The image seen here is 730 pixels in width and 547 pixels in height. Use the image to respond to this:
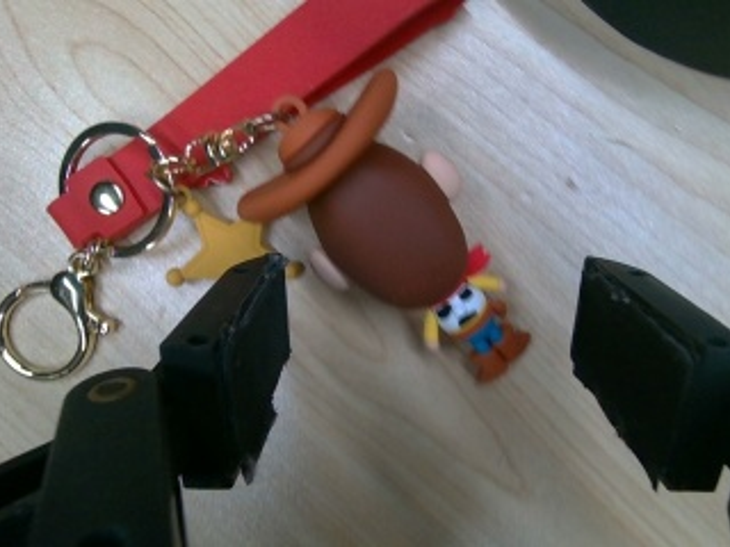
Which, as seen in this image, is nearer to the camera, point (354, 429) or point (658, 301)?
point (658, 301)

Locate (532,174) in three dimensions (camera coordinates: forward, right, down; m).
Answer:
(0.116, 0.040, -0.024)

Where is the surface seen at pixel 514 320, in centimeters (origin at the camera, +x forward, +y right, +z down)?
(11.8, 3.6, 1.1)

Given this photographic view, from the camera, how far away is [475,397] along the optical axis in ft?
0.391

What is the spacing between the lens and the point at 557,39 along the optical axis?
115 millimetres

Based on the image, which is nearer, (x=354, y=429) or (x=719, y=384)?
(x=719, y=384)

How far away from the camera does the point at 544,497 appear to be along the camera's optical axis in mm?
120

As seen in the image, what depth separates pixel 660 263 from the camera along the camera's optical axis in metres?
0.116

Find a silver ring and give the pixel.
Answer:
[80, 149]

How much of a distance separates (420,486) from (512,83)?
0.328 ft

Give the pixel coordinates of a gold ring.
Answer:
(26, 336)

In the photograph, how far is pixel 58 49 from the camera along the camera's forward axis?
0.390ft

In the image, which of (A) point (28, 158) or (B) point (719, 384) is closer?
(B) point (719, 384)

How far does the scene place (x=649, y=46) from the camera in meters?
0.113

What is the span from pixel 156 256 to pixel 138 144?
2.6 cm

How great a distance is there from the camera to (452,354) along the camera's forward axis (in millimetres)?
119

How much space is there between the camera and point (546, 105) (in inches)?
4.55

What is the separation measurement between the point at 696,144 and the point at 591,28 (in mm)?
38

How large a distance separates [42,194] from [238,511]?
8.9cm
